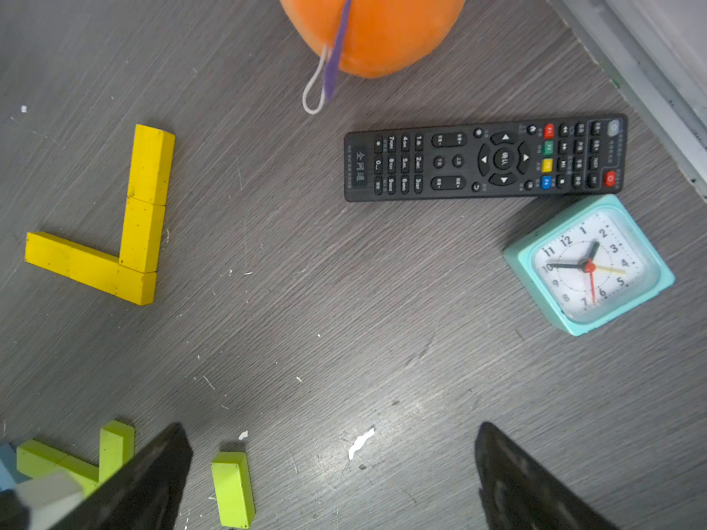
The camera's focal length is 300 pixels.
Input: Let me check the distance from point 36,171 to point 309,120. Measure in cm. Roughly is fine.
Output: about 33cm
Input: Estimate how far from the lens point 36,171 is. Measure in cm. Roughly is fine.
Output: about 31cm
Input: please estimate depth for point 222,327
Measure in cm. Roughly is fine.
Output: about 27cm
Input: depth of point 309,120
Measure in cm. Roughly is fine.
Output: about 24cm
